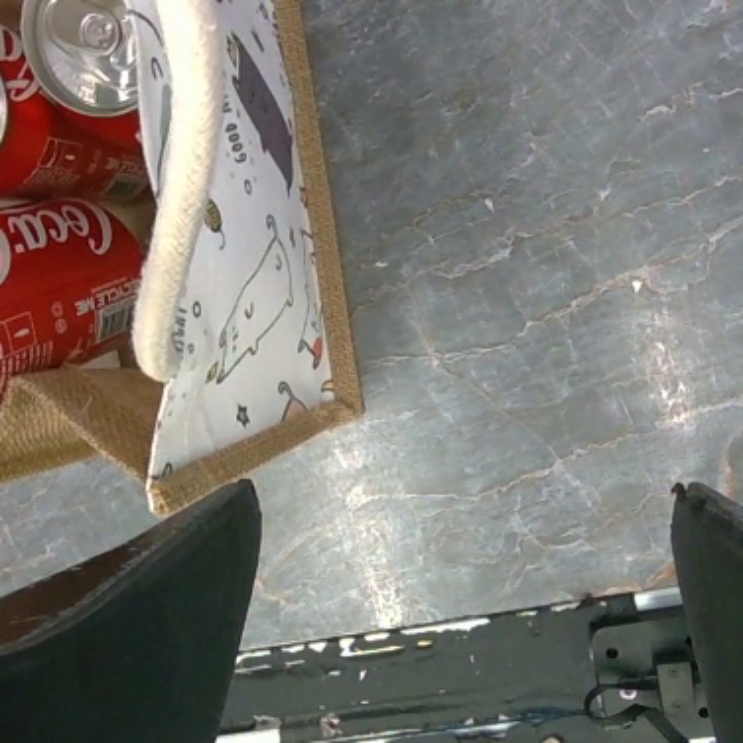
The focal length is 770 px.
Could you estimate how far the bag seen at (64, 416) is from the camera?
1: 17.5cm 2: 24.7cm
2
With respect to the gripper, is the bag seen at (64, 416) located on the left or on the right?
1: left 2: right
1
